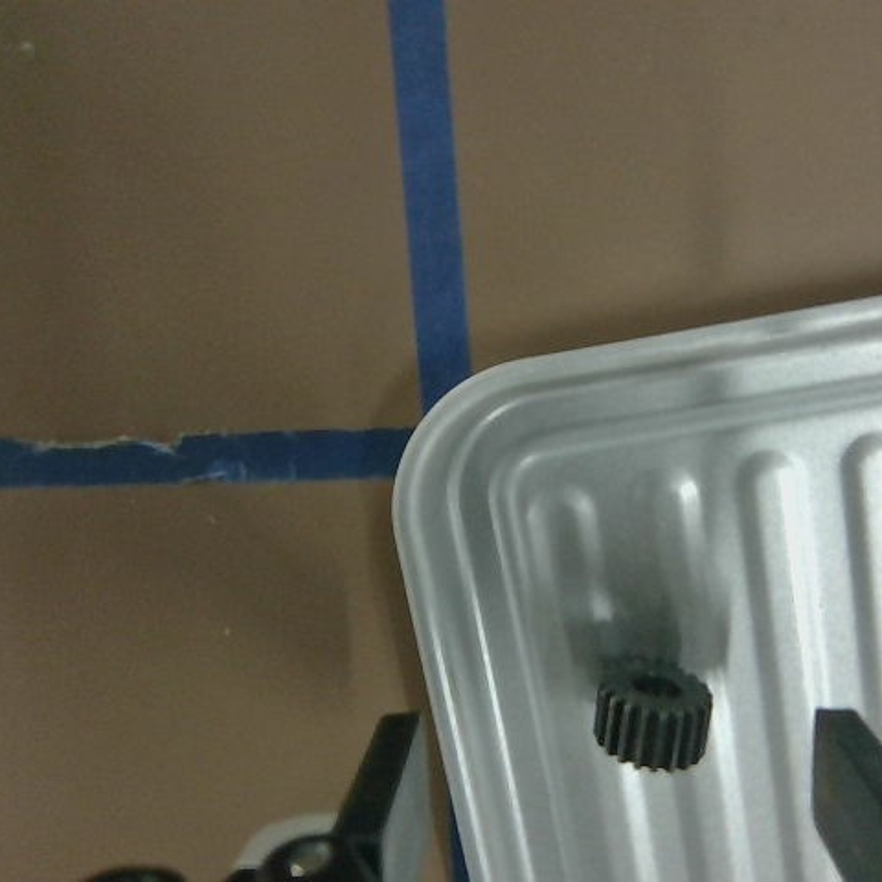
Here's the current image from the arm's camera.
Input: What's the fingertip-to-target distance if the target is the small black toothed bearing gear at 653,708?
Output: 0.5 inches
